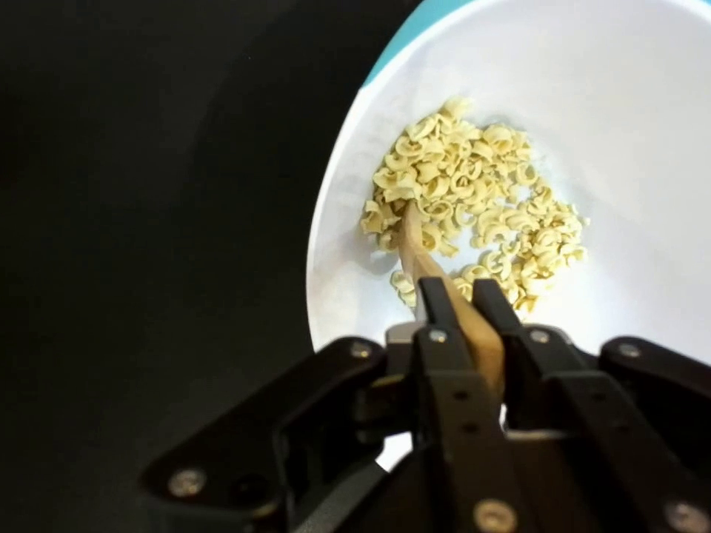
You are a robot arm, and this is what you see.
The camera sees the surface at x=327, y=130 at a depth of 401 mm.
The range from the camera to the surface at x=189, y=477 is 85 mm.
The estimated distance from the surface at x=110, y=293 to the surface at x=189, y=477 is 360 mm.
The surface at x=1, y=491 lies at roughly 435 mm from the camera.
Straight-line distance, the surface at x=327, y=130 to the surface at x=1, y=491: 383 mm.
